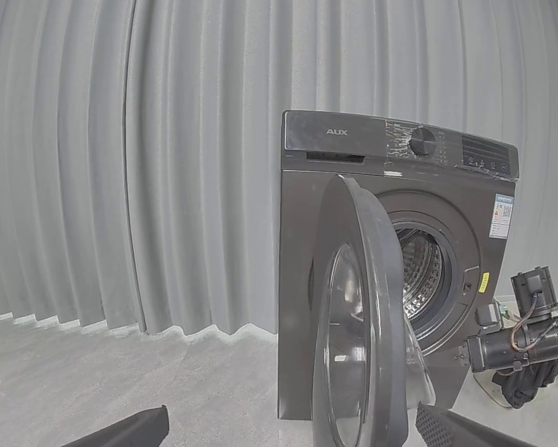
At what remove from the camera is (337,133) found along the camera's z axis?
0.546 m

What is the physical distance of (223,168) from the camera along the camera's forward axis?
3.519 ft

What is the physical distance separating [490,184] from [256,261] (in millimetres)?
890

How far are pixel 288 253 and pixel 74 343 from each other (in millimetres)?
1211

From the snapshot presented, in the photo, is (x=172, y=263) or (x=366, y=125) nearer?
(x=366, y=125)

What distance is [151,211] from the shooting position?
1.114 m

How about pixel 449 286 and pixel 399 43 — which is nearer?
pixel 449 286

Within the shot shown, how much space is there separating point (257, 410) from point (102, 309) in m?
0.969

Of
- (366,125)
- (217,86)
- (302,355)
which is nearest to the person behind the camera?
(366,125)

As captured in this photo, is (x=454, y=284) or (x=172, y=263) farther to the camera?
(x=172, y=263)

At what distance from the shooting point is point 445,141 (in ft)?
1.778

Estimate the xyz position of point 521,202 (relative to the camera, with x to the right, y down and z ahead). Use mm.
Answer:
(1300, -176, 1141)

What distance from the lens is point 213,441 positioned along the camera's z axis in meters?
0.590

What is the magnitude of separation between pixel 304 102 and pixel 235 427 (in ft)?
3.920

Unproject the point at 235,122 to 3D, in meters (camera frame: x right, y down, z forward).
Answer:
(-0.176, -0.416, 1.083)

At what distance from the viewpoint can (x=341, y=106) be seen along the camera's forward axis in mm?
1095

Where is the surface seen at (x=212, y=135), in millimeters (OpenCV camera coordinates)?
(-262, -359, 1056)

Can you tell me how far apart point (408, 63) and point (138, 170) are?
3.954 ft

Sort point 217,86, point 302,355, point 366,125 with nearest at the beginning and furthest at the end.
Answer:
point 366,125 → point 302,355 → point 217,86

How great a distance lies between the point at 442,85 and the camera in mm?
1050

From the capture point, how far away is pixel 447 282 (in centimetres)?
60.8

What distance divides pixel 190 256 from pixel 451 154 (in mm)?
1017

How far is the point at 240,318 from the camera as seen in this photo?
119.3 cm
